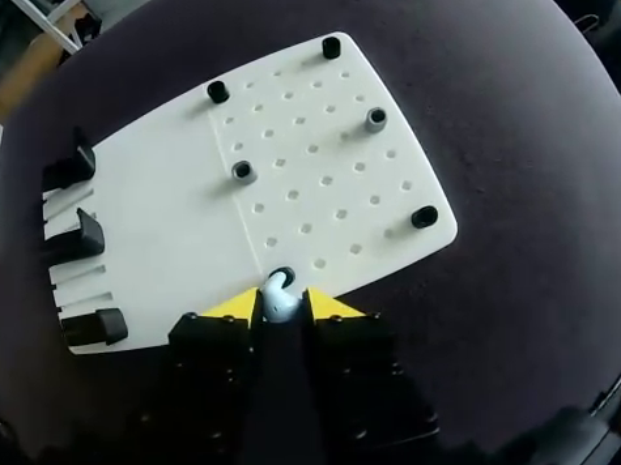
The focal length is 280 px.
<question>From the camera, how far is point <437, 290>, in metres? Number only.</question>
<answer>0.146</answer>
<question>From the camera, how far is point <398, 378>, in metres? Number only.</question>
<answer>0.069</answer>
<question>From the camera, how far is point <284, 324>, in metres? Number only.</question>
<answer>0.150</answer>
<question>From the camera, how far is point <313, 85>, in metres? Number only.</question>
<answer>0.155</answer>
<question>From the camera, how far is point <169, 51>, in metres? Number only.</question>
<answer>0.175</answer>
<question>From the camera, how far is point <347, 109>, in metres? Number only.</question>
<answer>0.153</answer>
